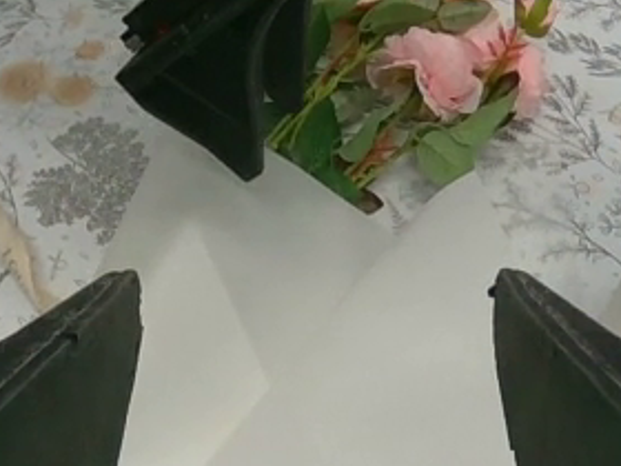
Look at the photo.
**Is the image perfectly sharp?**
No, the image looks somewhat soft and low in resolution.

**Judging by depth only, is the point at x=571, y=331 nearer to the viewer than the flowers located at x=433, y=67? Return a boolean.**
True

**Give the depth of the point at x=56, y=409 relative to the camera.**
Around 105 millimetres.

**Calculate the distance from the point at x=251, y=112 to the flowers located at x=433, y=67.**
Around 170 millimetres.

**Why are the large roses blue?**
The roses aren't blue; they are pink.

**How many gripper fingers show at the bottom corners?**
Two gripper fingers show, one in each bottom corner.

